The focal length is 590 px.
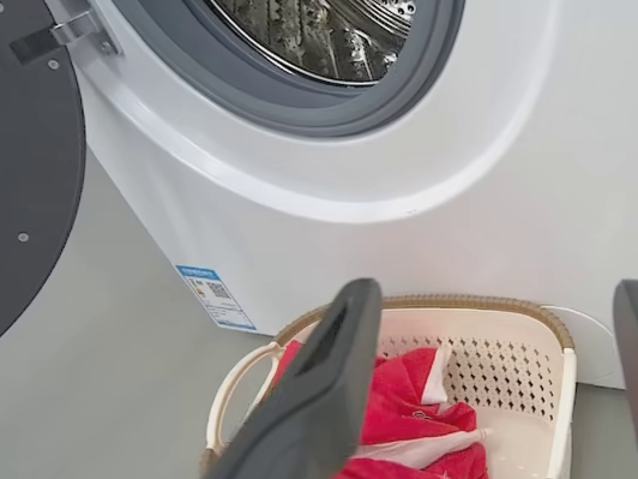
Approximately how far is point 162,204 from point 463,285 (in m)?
0.353

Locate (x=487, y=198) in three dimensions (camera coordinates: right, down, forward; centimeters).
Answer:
(13.0, -3.2, 45.5)

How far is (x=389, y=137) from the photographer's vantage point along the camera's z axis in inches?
19.59

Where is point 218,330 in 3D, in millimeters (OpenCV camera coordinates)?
(-137, 129, 896)

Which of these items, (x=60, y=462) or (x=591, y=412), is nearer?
(x=591, y=412)

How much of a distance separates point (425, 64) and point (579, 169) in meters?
0.136

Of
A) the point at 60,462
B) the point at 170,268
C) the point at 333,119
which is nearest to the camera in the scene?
the point at 333,119

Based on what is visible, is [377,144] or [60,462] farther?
[60,462]

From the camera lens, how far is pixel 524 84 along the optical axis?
1.278 feet

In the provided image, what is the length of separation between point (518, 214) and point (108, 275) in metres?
0.872

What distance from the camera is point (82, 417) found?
856 millimetres

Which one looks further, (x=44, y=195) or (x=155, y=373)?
(x=155, y=373)

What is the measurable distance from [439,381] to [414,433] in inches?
2.01

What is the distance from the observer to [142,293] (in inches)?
41.99

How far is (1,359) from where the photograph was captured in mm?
1049

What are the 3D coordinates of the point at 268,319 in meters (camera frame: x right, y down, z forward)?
(-0.061, 0.100, 0.772)

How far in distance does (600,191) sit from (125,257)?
38.06 inches

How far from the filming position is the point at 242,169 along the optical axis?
0.621m

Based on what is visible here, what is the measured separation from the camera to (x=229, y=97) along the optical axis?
570 mm

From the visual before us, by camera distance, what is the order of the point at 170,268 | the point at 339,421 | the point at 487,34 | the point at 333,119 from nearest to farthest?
the point at 339,421 < the point at 487,34 < the point at 333,119 < the point at 170,268

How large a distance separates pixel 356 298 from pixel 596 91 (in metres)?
0.317

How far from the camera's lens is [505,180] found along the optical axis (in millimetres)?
435

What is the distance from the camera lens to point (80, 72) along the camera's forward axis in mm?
618
